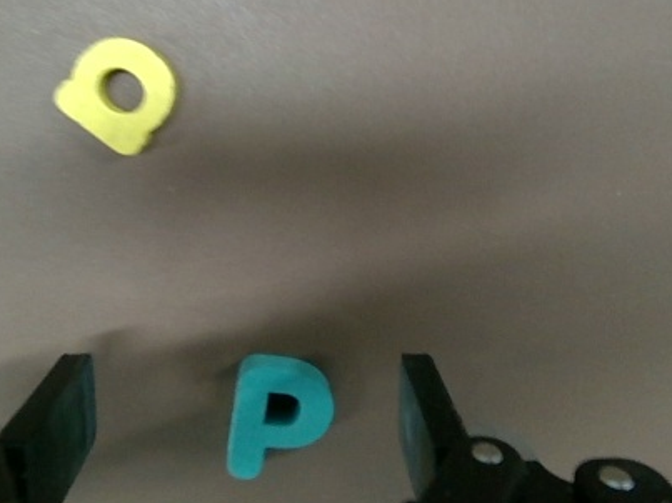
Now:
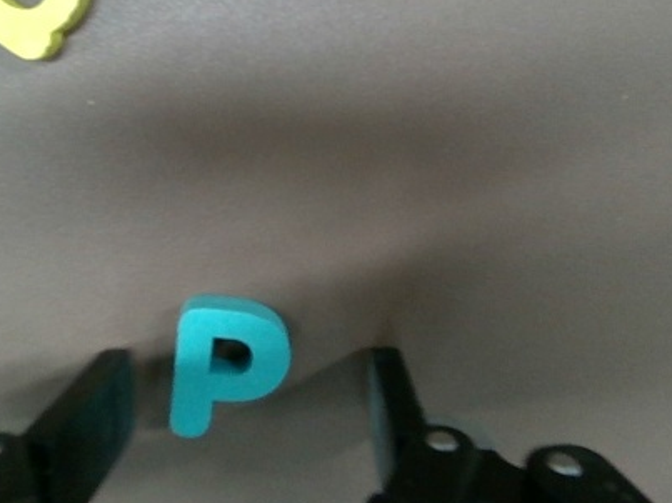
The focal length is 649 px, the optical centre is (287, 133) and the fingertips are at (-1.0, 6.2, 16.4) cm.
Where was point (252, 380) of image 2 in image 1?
[301, 428]
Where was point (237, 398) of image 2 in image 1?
[288, 445]
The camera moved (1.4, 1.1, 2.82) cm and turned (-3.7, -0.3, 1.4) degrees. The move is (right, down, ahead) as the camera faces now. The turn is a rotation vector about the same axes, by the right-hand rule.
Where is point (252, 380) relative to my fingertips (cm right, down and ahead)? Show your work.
Same point in image 1: (301, 428)
Lens distortion: small
Without the rotation = (301, 428) rotated by (3.7, 0.3, -1.4) degrees = (310, 378)
Shift in x = 310 - 252 = 58 px
Pixels from centre = 310 - 287 = 23 px
Depth = (focal length * move right - pixels from centre * move ahead) / shift = (649 * 1.4 - 23 * 2.82) / 58 = (908.6 - 64.86) / 58 = 843.74 / 58 = 14.5 cm
Right of the camera = (x - centre x) * depth / focal length = (252 - 287) * 14.5 / 649 = -0.8 cm
Down from the camera = (y - centre y) * depth / focal length = (380 - 133) * 14.5 / 649 = 5.5 cm
From the fingertips = (right, down, depth) - fingertips = (-0.8, 5.5, 14.5) - (-1.0, 6.2, 16.4) = (0.2, -0.7, -1.9) cm
Would closing now pinch that exact spot? yes
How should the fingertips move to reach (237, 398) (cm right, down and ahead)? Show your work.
Same point in image 1: (288, 445)
Lens distortion: small
Without the rotation = (288, 445) rotated by (3.7, 0.3, -1.4) degrees = (298, 395)
Shift in x = 298 - 237 = 61 px
Pixels from centre = 298 - 287 = 11 px
Depth = (focal length * move right - pixels from centre * move ahead) / shift = (649 * 1.4 - 11 * 2.82) / 61 = (908.6 - 31.02) / 61 = 877.58 / 61 = 14.4 cm
Right of the camera = (x - centre x) * depth / focal length = (237 - 287) * 14.4 / 649 = -1.1 cm
Down from the camera = (y - centre y) * depth / focal length = (398 - 133) * 14.4 / 649 = 5.9 cm
From the fingertips = (right, down, depth) - fingertips = (-1.1, 5.9, 14.4) - (-1.0, 6.2, 16.4) = (-0.1, -0.3, -2.0) cm
Would closing now pinch that exact spot? yes
